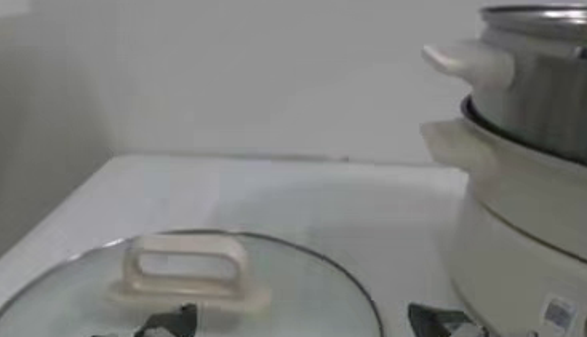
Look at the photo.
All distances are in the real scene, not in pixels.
<question>How far is pixel (87, 283) to pixel (234, 88)? A rough figure will do. Use a full sentence.</question>
<answer>The distance from pixel (87, 283) to pixel (234, 88) is 0.35 m.</answer>
<question>How far is pixel (3, 166) to pixel (114, 233)? A rough figure will do. Use a full sentence.</question>
<answer>The distance from pixel (3, 166) to pixel (114, 233) is 0.35 m.</answer>
<question>How far is pixel (325, 245) to pixel (370, 248)? A rough figure will do. Use a full sentence.</question>
<answer>The distance from pixel (325, 245) to pixel (370, 248) is 0.04 m.</answer>
<question>Check if pixel (234, 88) is closer to camera than pixel (370, 248). (Y/N)</question>
<answer>N</answer>
<question>What's the z-distance of pixel (87, 283) from the camera? A rough figure will do. Use a full sentence.</question>
<answer>From where the picture was taken, pixel (87, 283) is about 0.43 m away.</answer>
<question>Guess how far pixel (3, 166) is from the lens. A rough figure will do. Use a full sentence.</question>
<answer>Relative to the camera, pixel (3, 166) sits at a depth of 0.75 m.</answer>
<question>What's farther from the viewpoint: pixel (114, 233) or pixel (448, 82)? Use a full sentence.</question>
<answer>Of the two, pixel (114, 233) and pixel (448, 82), the farther is pixel (448, 82).</answer>
